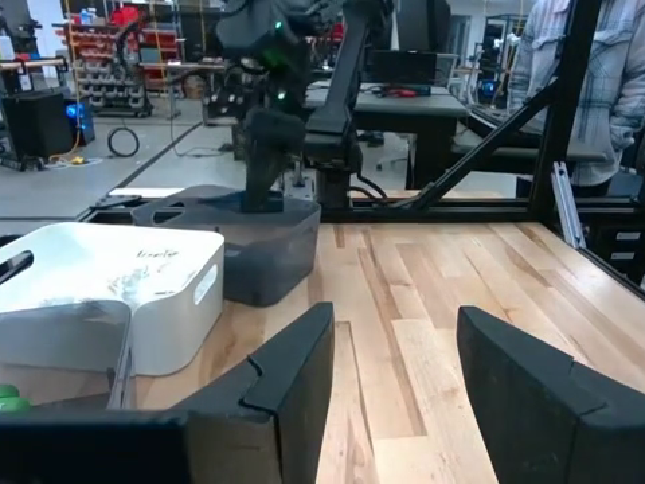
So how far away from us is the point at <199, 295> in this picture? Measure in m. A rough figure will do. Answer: 0.40 m
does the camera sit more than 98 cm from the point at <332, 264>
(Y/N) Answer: N
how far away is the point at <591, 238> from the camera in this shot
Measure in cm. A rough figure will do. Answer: 73 cm
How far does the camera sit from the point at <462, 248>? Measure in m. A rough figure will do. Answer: 0.63 m
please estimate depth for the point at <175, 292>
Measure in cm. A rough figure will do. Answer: 36 cm
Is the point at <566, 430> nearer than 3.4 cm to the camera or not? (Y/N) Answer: N
